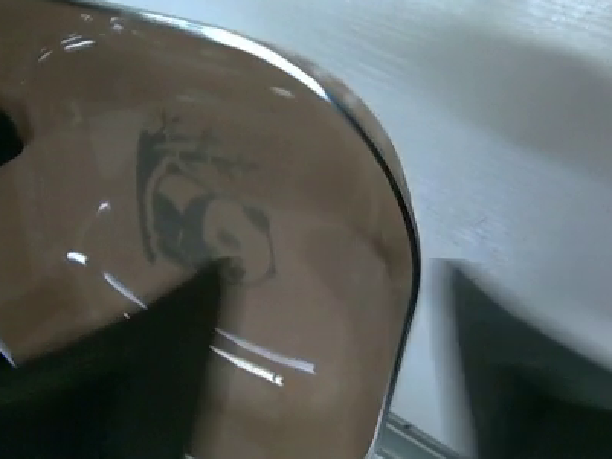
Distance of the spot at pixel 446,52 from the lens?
In camera coordinates, the spot at pixel 446,52 has a depth of 28.9 cm.

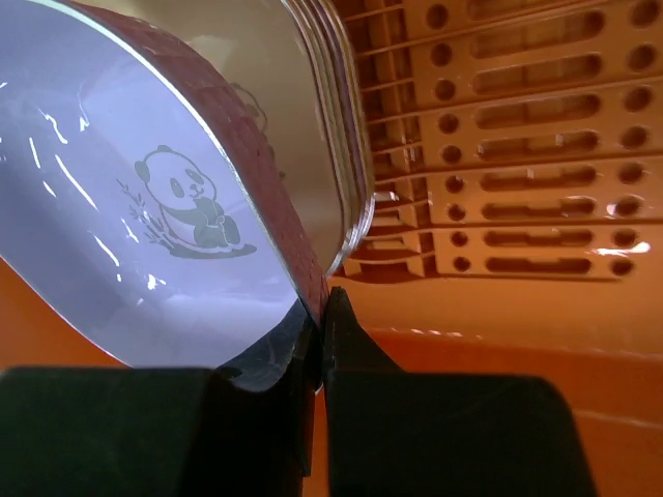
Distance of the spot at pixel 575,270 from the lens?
In camera coordinates, the spot at pixel 575,270 has a depth of 21.0 cm.

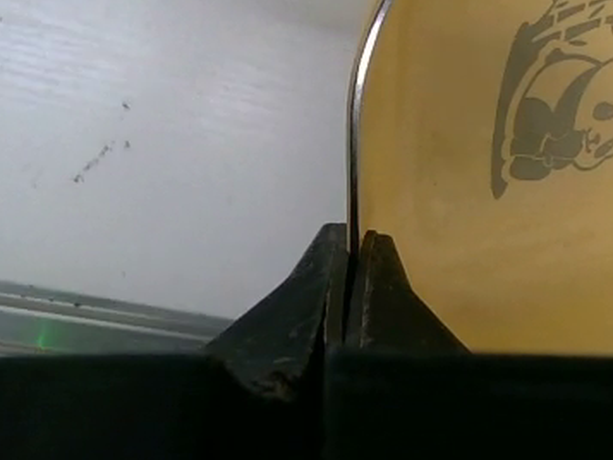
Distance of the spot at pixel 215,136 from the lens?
In camera coordinates, the spot at pixel 215,136 has a depth of 25.3 cm.

